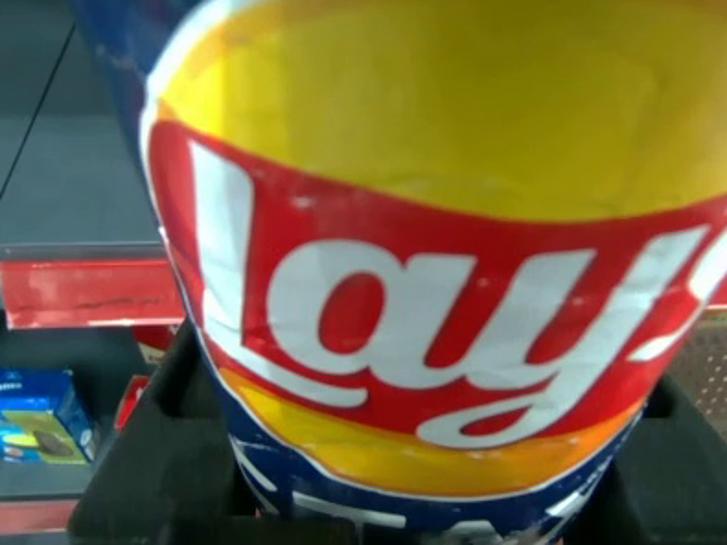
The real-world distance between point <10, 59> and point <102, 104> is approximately 10.0 centimetres.
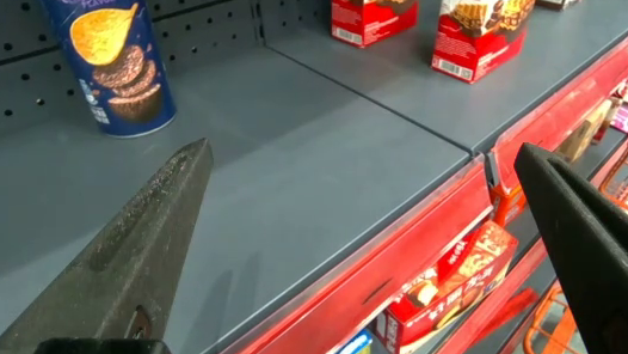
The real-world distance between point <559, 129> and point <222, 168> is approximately 30.7 centimetres.
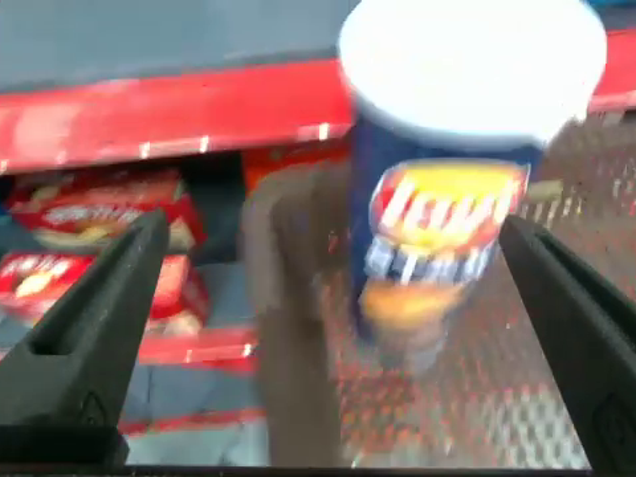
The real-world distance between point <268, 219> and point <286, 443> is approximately 12.6 centimetres.
